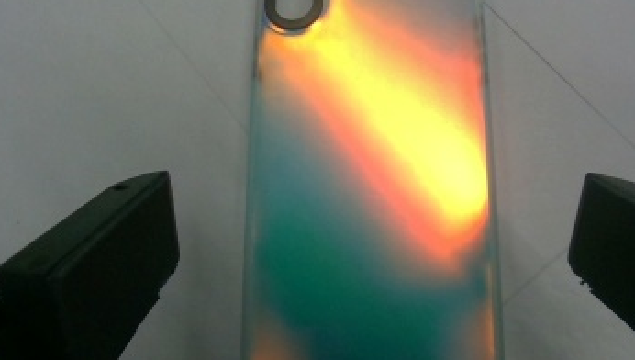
- i need the depth for the counter at pixel [85, 63]
I need it in centimeters. Reply in plain English.
- That's 14.6 cm.
- Which would the camera see as farther away: the spot at pixel [580, 234] or the phone case at pixel [373, 173]? Reply in plain English.
- My answer is the phone case at pixel [373, 173].
- Please tell me the depth of the spot at pixel [15, 72] as seen from the camera. I need it in centimeters. Reply in plain English.
- Maybe 14.9 cm.
- Give the depth of the spot at pixel [149, 291] relative to the camera. I need it in centimeters. Reply in plain English.
- It's roughly 8.1 cm from the lens.
- What's the camera's distance to the spot at pixel [122, 324]? I need it in centimeters. Reply in plain English.
- The camera is 7.3 cm from the spot at pixel [122, 324].
- depth from camera for the spot at pixel [349, 33]
I need it in centimeters. Reply in plain English.
- I'd say 13.5 cm.
